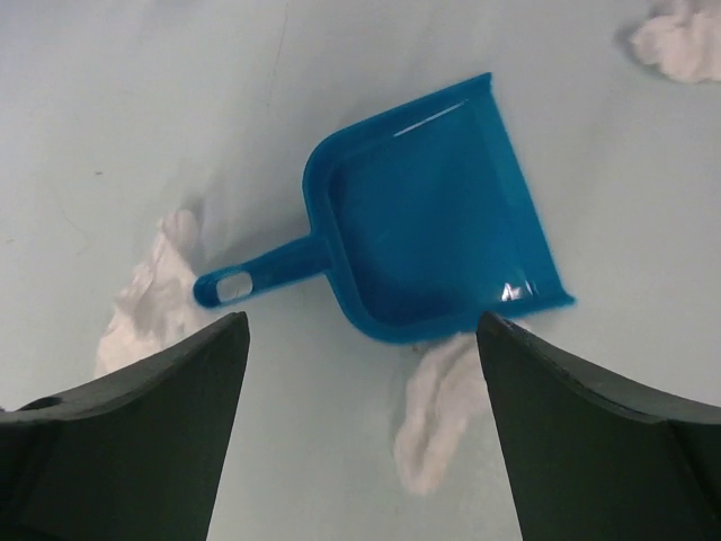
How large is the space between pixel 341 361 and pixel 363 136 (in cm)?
12.2

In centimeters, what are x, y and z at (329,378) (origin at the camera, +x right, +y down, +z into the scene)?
(-2.0, 5.7, 24.0)

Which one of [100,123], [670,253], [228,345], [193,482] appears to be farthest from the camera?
[100,123]

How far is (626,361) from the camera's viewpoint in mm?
223

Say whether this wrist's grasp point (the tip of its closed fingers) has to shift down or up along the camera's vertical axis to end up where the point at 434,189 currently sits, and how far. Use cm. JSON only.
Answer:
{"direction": "up", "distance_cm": 6.2}

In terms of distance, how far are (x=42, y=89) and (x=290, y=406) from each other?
0.249 meters

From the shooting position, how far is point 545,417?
0.303 feet

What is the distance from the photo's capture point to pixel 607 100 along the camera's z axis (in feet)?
0.763

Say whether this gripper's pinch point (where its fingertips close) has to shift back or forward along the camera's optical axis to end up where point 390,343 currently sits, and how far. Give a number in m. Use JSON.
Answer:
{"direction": "forward", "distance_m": 0.083}

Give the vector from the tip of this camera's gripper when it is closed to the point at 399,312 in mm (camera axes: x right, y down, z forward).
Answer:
(19, 4, 87)

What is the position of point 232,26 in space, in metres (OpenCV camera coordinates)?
(-0.079, -0.147, 0.261)

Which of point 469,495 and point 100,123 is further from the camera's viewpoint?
point 100,123

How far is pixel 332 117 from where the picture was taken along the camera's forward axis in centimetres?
24.9

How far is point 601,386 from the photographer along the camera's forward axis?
0.277ft

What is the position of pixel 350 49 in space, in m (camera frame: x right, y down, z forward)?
(-0.008, -0.129, 0.251)

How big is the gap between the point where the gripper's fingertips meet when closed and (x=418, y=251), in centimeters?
9.8

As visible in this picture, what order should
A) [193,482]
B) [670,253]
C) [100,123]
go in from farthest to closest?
[100,123], [670,253], [193,482]

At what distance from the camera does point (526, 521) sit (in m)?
0.105

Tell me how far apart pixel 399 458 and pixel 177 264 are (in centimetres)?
16.5

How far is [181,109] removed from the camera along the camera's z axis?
26.1 cm

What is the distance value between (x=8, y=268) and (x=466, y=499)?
300 mm

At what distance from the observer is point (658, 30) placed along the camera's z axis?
0.712 ft

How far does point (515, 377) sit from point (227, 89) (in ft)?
0.762

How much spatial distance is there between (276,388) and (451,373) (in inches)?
3.76

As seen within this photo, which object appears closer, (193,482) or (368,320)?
(193,482)

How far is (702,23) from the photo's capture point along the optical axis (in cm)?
21.5

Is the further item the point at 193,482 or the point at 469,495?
the point at 469,495
